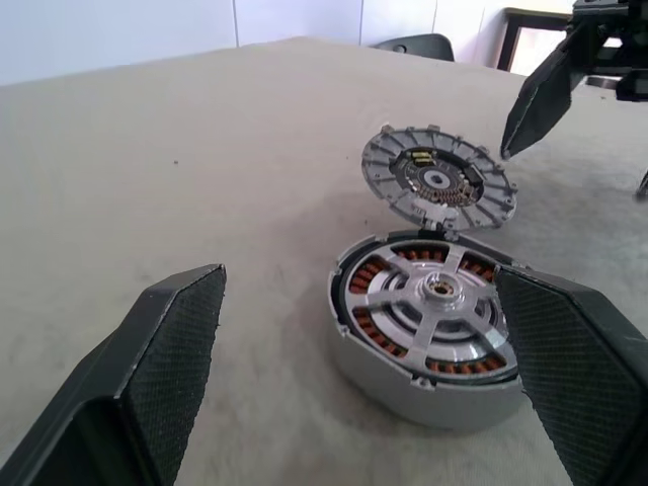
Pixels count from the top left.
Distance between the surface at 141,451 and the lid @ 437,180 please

About 16.9 centimeters.

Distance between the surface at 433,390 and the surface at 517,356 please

About 3.0 centimeters.

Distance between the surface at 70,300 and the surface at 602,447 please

About 18.9 centimeters.

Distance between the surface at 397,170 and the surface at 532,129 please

About 7.4 centimeters.

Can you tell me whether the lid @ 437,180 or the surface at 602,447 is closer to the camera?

The surface at 602,447 sits closer.

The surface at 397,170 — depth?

Estimated at 19.5 centimeters.

